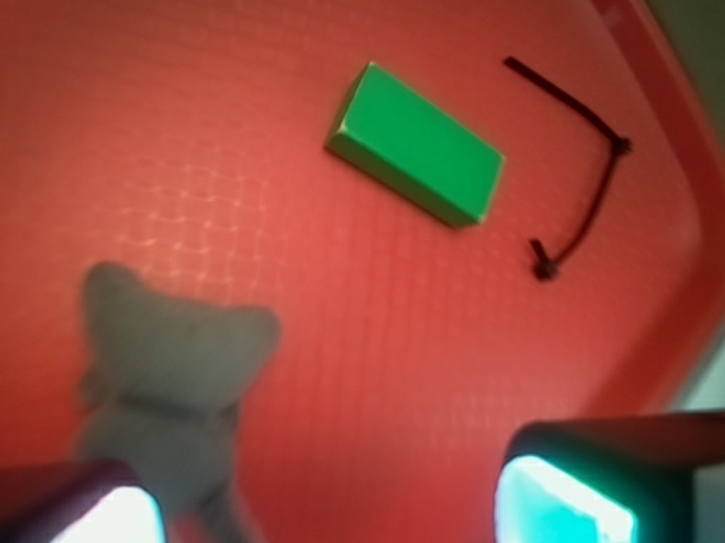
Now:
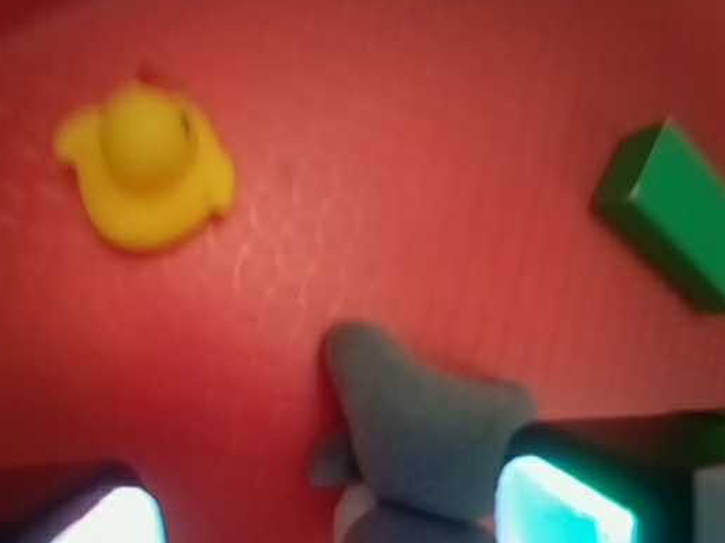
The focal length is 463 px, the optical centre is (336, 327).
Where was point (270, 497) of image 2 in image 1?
[54, 424]
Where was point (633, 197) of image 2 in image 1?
[342, 133]
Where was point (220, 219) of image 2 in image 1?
out of view
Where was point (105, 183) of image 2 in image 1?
out of view
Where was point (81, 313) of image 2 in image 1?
out of view
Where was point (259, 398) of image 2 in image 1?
[30, 342]
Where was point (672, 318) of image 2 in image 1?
[427, 237]
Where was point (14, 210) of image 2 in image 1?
out of view
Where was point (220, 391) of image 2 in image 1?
out of view
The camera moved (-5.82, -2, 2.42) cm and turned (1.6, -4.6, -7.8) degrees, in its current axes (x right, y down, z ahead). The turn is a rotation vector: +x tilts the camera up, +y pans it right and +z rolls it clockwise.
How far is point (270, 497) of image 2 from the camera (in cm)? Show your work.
Match in image 1: (54, 424)
Lens distortion: too large to triangulate
Estimated depth ≈ 11.1 cm
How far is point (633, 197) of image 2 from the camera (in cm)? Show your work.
Match in image 1: (342, 133)
Lens distortion: too large to triangulate
Estimated depth ≈ 11.9 cm
